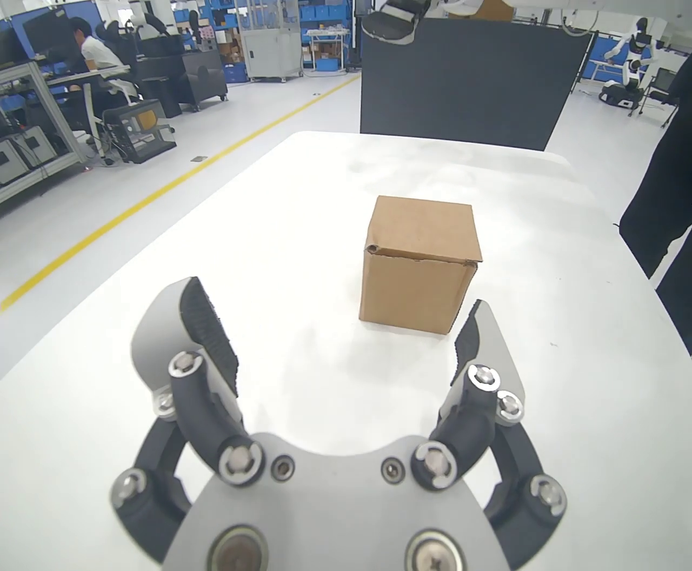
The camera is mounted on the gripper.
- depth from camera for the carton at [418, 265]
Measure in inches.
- 7.3in
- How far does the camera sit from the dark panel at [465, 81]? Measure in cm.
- 87.3cm
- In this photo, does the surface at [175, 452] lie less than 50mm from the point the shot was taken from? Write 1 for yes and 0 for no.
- 0
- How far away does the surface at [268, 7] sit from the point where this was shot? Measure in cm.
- 449.4cm
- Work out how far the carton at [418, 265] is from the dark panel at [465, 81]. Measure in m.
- 1.072m
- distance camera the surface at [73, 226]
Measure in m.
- 1.607m
